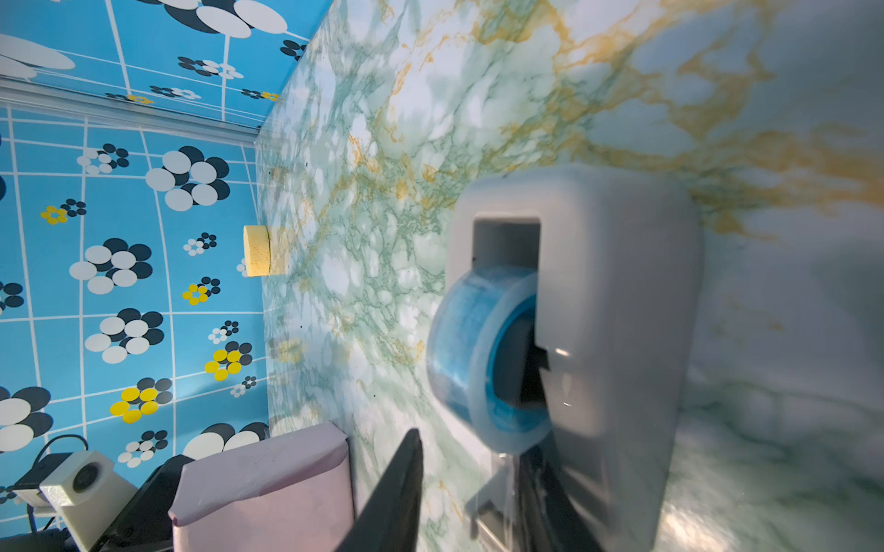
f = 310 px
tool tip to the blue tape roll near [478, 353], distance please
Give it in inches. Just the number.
1.6
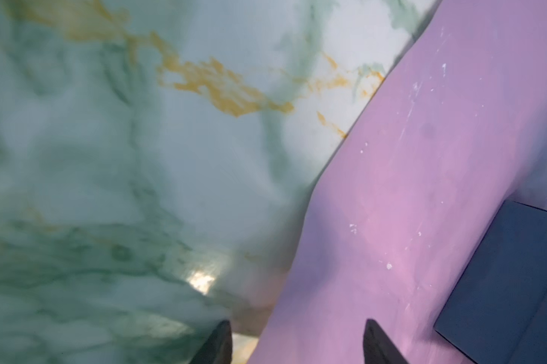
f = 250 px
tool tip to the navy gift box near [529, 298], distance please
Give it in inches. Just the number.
7.9
